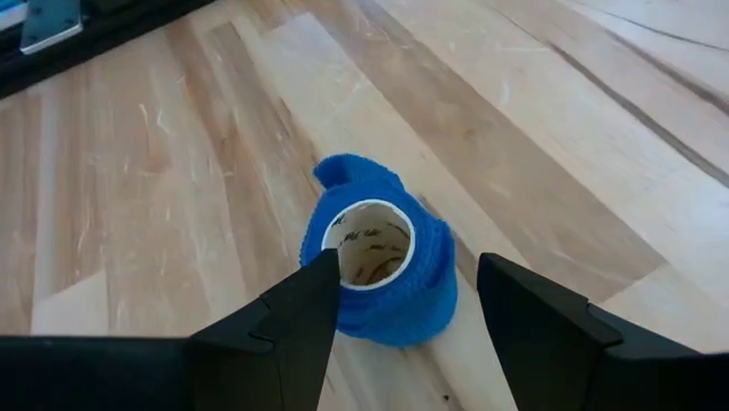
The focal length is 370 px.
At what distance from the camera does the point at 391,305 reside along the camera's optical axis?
109mm

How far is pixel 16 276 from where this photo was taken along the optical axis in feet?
0.672

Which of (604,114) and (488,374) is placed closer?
(488,374)

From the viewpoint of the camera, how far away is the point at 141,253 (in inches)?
7.73

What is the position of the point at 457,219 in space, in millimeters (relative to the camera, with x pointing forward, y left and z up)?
(169, -43, -7)

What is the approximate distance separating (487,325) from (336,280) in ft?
0.137

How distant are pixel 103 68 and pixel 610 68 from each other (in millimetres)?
361

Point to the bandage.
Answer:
[382, 269]

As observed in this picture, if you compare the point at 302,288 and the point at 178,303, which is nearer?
the point at 302,288

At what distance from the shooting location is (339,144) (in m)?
0.207

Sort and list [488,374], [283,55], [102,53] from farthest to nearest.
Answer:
[102,53]
[283,55]
[488,374]

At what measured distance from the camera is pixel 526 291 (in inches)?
3.06

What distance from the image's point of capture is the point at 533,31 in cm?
22.2

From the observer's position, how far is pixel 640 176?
0.537ft

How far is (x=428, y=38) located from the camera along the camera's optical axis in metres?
0.238

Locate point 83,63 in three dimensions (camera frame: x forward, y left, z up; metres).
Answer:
(0.311, 0.236, 0.119)

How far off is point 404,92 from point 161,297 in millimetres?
169

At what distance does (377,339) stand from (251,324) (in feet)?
0.232
